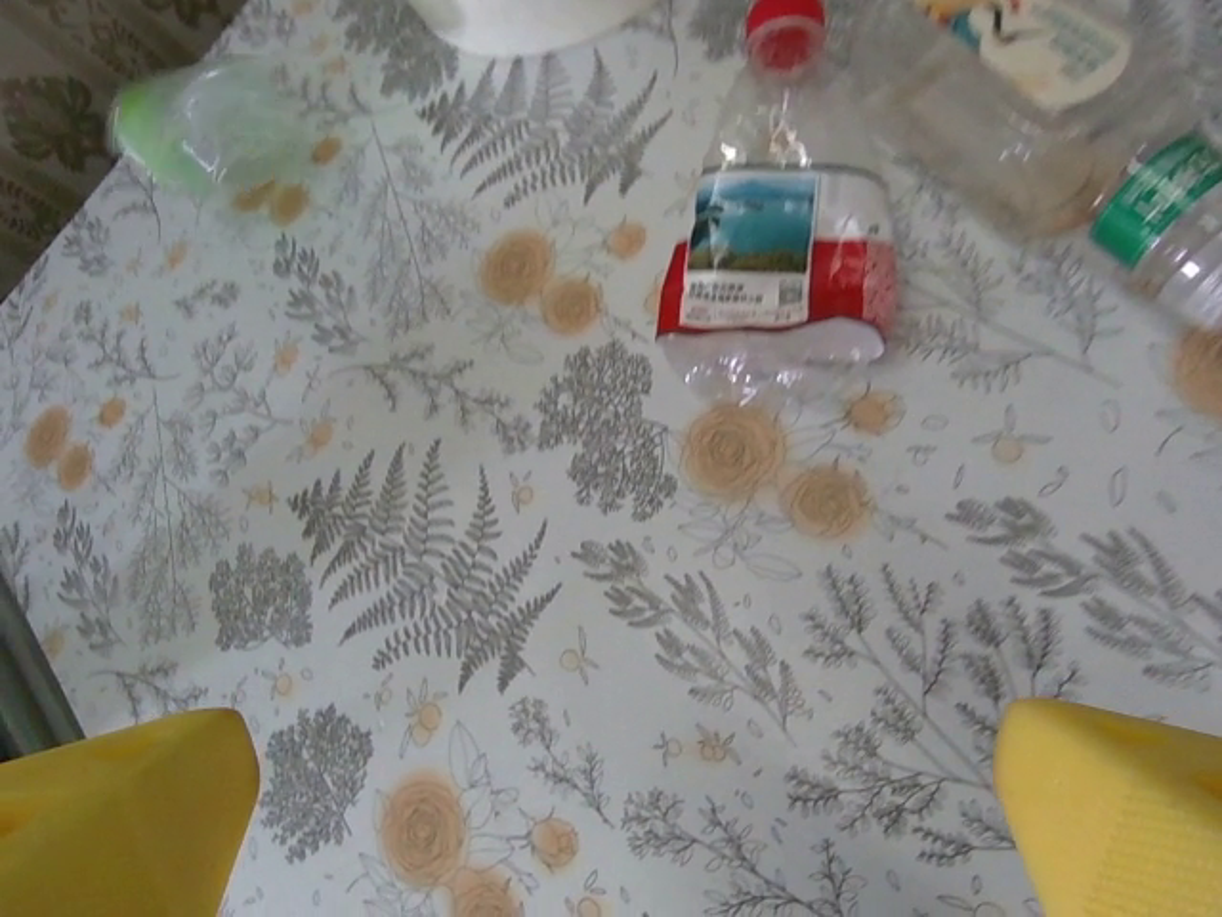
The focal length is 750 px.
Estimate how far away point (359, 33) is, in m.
0.469
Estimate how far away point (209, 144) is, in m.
0.465
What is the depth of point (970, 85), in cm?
25.6
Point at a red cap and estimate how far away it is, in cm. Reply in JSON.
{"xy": [783, 27], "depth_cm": 29.7}
